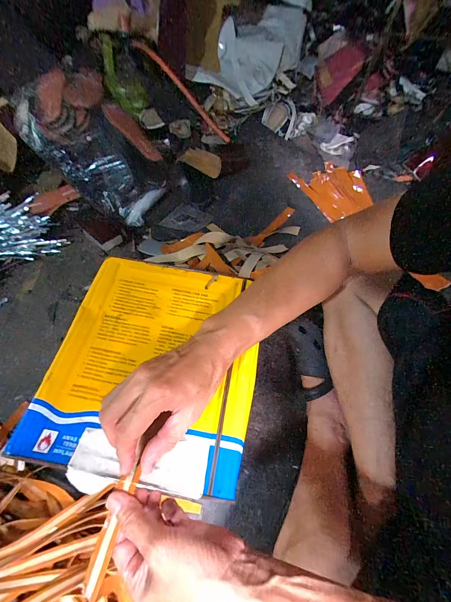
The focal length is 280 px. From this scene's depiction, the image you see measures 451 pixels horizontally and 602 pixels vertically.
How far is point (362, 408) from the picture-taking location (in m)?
0.42

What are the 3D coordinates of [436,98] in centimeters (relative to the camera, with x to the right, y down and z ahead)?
(75.8, -72.4, 99.2)

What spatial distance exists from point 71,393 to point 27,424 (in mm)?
46

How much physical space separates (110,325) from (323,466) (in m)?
0.37

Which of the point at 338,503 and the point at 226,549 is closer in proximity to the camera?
the point at 226,549

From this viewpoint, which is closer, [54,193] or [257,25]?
[54,193]

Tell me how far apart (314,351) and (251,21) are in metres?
1.23

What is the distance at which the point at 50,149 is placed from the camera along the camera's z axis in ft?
2.59

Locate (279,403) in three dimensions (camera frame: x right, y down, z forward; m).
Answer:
(0.102, 0.191, 0.518)

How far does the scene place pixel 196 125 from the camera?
1003 millimetres

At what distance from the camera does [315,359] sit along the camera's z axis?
0.51m

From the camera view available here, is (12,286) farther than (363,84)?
No

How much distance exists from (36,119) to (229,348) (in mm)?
911

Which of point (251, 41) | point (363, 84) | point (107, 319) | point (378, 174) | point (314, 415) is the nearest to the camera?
point (107, 319)

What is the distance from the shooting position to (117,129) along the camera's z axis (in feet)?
2.70

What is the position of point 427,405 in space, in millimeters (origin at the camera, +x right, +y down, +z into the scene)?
(289, 149, 396)

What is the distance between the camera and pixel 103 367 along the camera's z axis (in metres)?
0.32

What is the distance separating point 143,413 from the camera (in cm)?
23.8

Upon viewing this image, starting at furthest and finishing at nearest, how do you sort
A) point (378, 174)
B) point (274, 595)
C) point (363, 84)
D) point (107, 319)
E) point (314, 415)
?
point (363, 84)
point (378, 174)
point (314, 415)
point (107, 319)
point (274, 595)

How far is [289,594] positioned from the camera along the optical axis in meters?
0.21

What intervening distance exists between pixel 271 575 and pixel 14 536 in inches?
14.56

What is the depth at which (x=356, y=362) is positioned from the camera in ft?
1.44

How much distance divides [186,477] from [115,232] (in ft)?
2.37
